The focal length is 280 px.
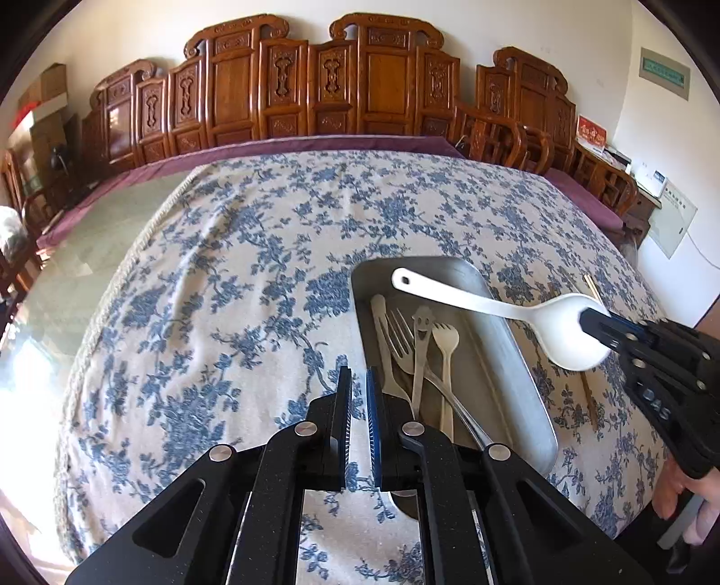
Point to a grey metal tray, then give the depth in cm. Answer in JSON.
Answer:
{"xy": [527, 378], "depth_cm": 17.6}

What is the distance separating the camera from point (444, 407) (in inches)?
7.91

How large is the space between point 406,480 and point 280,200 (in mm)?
441

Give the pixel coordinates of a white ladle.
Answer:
(495, 311)

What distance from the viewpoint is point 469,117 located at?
0.927 meters

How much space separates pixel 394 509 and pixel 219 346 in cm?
20.7

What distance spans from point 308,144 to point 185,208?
2.424 ft

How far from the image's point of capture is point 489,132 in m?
0.804

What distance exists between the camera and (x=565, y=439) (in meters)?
0.186

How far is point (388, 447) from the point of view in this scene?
7.5 cm

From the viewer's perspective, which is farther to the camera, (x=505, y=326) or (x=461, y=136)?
(x=461, y=136)

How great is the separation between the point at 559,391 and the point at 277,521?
0.286 metres

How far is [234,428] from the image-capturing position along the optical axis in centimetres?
19.0

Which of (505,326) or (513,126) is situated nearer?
(505,326)

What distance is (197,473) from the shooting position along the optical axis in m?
0.056

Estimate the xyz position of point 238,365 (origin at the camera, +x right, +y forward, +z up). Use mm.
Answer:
(-109, 228, -53)

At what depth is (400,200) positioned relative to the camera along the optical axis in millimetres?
434

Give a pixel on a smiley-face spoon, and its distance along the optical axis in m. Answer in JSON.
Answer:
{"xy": [421, 342], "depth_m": 0.233}

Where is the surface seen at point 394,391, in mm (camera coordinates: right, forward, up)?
(29, 215, -69)

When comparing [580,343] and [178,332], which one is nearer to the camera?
[580,343]
